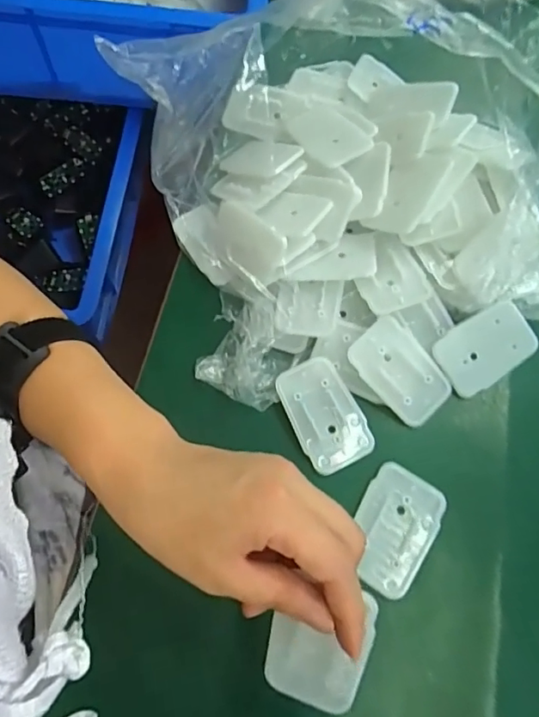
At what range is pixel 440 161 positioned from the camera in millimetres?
353

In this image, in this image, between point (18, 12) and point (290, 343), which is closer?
point (290, 343)

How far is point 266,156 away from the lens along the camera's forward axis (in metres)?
0.39

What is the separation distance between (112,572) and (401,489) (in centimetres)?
20.4

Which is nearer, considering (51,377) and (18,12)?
(51,377)

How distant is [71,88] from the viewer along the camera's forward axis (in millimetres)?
536

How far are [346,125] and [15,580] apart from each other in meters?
0.35

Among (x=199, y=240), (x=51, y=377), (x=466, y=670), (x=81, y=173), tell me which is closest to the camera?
(x=51, y=377)

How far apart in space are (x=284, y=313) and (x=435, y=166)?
14.5cm

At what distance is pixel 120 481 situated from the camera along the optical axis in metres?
0.25

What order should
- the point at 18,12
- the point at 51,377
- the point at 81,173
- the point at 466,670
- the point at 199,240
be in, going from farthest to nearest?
1. the point at 81,173
2. the point at 18,12
3. the point at 199,240
4. the point at 466,670
5. the point at 51,377

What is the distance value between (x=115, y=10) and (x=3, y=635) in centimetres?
49.0

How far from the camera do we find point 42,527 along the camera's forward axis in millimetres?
333

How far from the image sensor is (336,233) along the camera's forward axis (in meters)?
0.36

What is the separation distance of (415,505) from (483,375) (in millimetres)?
97

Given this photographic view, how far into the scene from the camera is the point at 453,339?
0.36 meters

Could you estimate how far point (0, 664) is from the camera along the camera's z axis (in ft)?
0.61

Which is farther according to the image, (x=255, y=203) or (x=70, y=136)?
(x=70, y=136)

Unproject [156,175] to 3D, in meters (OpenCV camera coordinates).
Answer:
(-0.081, -0.130, 0.348)

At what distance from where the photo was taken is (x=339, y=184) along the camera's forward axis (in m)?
0.36

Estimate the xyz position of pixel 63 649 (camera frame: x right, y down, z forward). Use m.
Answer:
(-0.077, 0.106, 0.204)

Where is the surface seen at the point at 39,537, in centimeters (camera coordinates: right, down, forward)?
(-14.3, 10.9, 32.7)

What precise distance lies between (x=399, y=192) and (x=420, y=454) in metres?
0.18
